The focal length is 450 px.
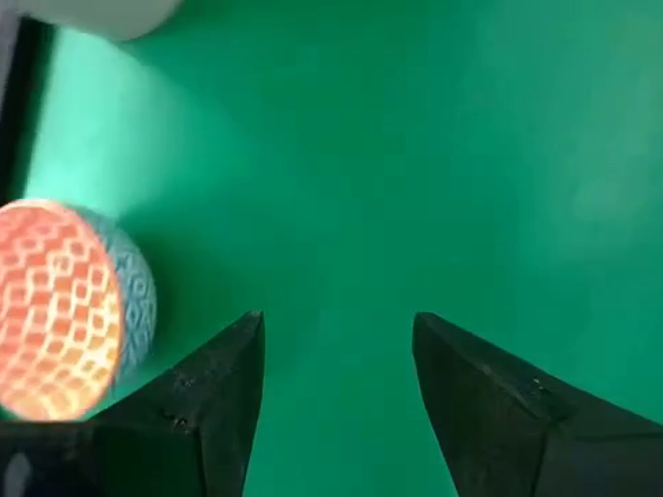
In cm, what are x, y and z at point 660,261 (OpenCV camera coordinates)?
(13.9, 0.6, 19.9)

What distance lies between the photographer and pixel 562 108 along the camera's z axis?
0.676ft

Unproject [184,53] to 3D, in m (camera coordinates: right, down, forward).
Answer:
(-0.087, -0.115, 0.258)

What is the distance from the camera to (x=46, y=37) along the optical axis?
287 millimetres

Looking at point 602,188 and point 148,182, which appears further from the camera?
point 148,182

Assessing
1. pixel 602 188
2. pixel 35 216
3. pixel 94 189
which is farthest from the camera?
pixel 94 189

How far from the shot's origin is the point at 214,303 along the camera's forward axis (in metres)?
0.26

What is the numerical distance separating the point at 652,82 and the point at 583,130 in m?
0.03

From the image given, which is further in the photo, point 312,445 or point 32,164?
point 32,164

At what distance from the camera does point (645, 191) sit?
19.9 cm

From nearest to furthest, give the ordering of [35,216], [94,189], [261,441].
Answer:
1. [35,216]
2. [261,441]
3. [94,189]

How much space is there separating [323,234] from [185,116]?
11.0 centimetres

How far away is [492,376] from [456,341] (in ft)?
0.05

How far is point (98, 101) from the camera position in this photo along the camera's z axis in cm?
27.8

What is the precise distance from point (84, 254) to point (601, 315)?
25.3 centimetres

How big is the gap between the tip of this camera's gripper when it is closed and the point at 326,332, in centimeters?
13.6

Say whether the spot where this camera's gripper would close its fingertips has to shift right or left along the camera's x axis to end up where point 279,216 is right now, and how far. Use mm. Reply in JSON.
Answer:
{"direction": "left", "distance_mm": 31}

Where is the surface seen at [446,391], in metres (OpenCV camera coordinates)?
(0.022, 0.028, 0.088)

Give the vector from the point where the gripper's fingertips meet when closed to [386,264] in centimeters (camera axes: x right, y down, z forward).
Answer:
(2.5, -1.2, 12.2)

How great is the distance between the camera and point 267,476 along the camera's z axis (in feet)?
0.85

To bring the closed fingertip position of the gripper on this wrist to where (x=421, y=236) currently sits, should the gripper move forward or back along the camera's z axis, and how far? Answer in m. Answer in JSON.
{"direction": "forward", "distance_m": 0.116}

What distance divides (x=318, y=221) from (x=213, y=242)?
6.6 cm

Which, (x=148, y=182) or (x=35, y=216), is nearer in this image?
(x=35, y=216)

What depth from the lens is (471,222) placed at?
0.720 feet

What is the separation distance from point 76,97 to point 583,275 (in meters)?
0.31

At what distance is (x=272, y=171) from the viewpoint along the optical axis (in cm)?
24.7

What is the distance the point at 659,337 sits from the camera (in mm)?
201
